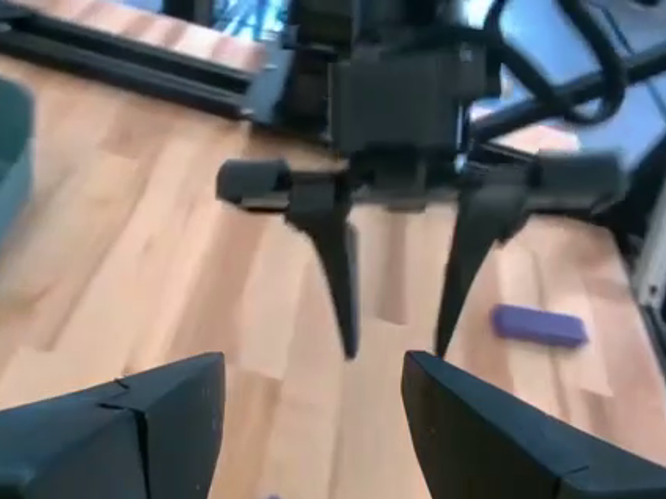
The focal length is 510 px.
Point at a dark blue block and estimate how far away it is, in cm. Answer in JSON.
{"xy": [539, 327], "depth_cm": 42.3}
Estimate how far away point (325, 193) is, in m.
0.246
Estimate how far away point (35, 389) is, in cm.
32.1
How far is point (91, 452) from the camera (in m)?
0.052
